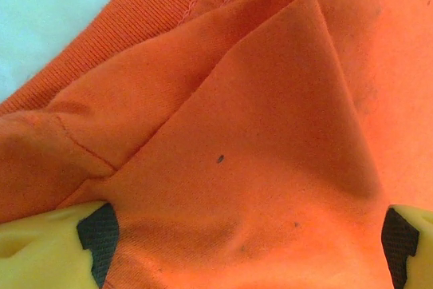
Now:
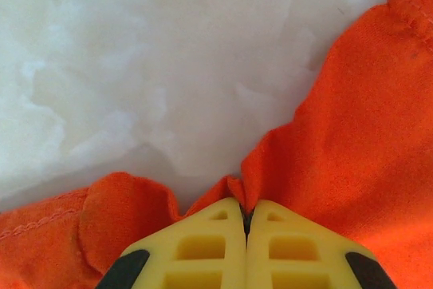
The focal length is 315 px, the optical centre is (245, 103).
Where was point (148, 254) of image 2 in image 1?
on the gripper
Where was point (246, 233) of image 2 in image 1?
on the gripper
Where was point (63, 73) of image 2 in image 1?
out of view
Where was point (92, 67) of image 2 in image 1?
out of view
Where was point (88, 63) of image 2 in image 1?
out of view
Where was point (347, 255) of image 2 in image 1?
on the gripper
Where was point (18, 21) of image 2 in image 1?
out of view
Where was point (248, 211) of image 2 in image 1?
on the gripper
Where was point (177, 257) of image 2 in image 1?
on the gripper
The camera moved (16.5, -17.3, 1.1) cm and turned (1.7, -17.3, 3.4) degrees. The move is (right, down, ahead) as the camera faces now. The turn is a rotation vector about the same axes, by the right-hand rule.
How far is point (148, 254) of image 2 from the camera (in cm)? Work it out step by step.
Same point in image 1: it moves with the camera, so can't triangulate
Depth ≈ 6.3 cm
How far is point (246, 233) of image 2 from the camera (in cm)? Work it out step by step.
Same point in image 1: it moves with the camera, so can't triangulate
Depth ≈ 7.7 cm
